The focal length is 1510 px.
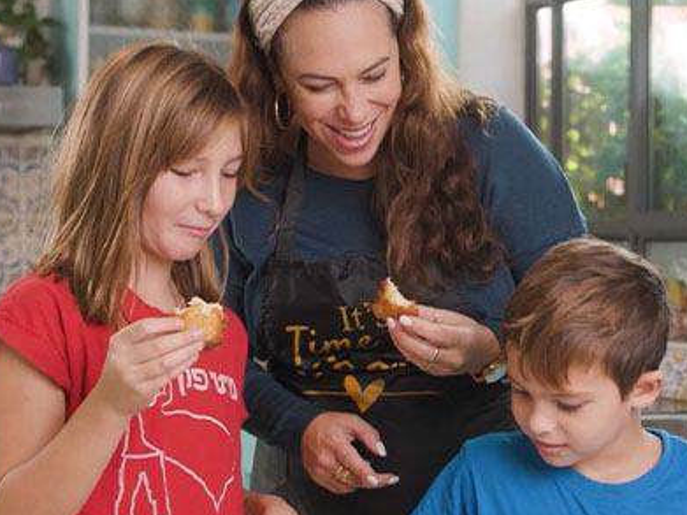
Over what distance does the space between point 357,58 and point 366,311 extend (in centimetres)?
34

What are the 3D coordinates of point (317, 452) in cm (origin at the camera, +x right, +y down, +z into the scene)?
(-3, 23, 178)

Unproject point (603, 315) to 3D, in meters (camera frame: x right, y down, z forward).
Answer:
(0.28, 0.06, 1.59)

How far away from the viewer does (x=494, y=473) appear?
1668 mm

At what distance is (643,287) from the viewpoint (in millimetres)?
1648

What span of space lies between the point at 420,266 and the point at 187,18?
8.49 ft

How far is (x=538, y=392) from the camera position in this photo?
159 cm

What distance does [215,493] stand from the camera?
1.61 metres

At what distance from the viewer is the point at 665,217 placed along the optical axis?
12.8 feet

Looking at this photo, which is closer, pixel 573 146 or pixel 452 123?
pixel 452 123

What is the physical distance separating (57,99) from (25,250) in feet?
1.98

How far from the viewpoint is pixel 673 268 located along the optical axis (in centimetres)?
390

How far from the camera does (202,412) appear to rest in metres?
1.64

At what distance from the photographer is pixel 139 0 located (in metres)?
4.25

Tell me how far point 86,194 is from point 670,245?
265 cm

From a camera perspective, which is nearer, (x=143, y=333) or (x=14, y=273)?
(x=143, y=333)

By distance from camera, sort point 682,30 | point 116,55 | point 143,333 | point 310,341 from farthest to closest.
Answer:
point 682,30, point 310,341, point 116,55, point 143,333

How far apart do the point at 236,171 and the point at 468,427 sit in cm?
53

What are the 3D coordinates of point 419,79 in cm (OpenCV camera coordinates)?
(9, -22, 187)

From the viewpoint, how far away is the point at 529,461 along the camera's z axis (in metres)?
1.68

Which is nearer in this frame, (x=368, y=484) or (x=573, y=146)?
(x=368, y=484)

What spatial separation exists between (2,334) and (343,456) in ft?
1.49

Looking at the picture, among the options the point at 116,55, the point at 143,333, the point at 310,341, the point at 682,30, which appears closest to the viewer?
the point at 143,333
